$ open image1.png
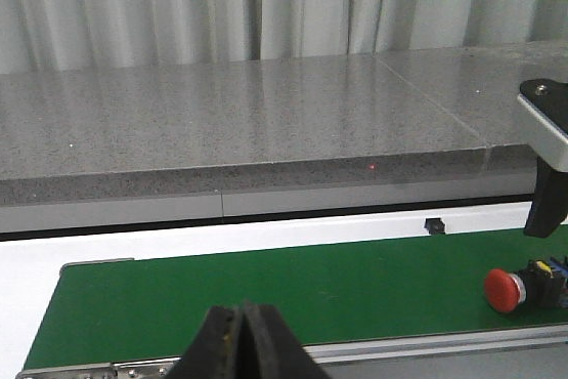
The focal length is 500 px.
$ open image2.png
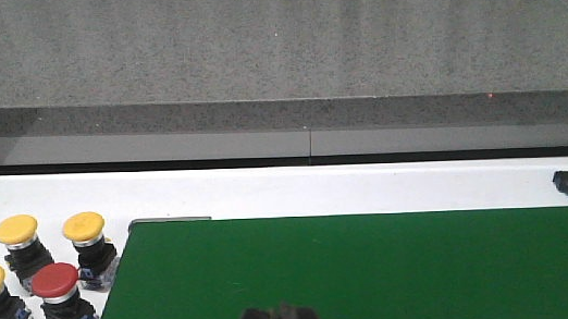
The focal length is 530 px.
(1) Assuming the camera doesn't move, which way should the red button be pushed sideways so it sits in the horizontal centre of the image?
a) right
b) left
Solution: a
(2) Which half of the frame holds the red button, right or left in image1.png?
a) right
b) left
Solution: a
